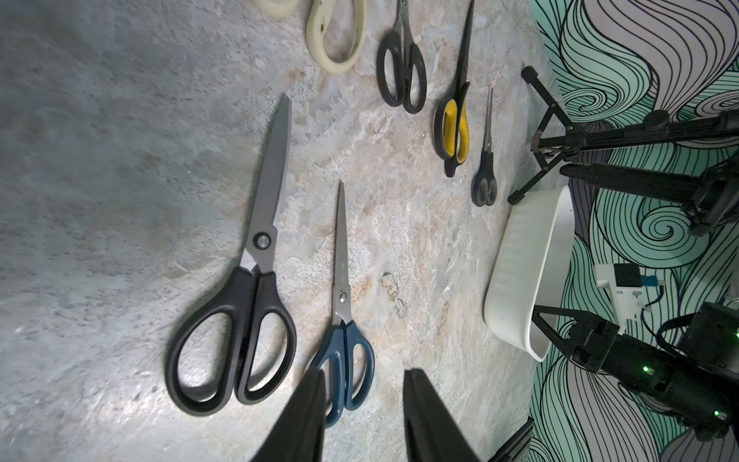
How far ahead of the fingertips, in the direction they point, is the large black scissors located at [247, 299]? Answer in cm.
5 centimetres
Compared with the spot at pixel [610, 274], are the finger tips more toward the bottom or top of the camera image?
bottom
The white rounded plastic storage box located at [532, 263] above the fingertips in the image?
yes
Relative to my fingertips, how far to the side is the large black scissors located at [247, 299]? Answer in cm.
7 centimetres to the left
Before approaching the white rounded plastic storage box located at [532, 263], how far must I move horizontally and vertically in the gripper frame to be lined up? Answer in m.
0.24 metres to the right and 0.11 metres down
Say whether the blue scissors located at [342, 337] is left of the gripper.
yes
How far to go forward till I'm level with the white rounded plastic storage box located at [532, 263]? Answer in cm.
25 centimetres
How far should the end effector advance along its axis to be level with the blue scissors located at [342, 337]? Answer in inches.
3 inches
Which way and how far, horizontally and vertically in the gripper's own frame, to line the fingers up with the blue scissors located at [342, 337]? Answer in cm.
2 centimetres to the left and 7 centimetres down
